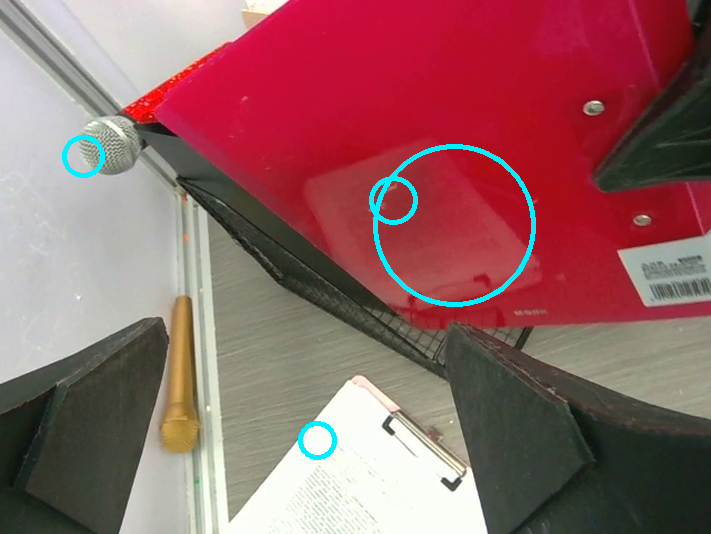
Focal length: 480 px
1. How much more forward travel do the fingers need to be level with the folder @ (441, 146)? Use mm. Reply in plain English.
The folder @ (441, 146) is 134 millimeters ahead.
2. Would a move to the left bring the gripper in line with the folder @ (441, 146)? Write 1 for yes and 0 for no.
0
